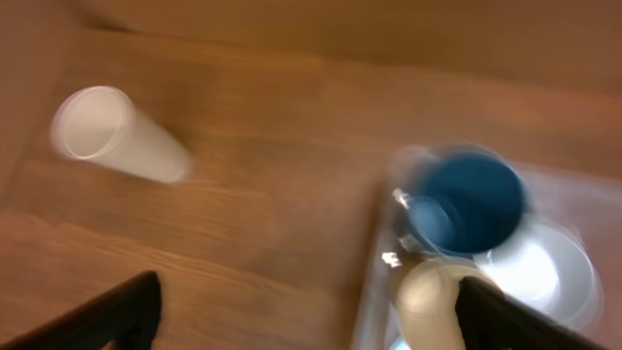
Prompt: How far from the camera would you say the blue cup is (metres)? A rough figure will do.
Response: Around 0.28 m.

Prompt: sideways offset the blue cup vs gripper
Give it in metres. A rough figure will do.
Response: 0.14 m right.

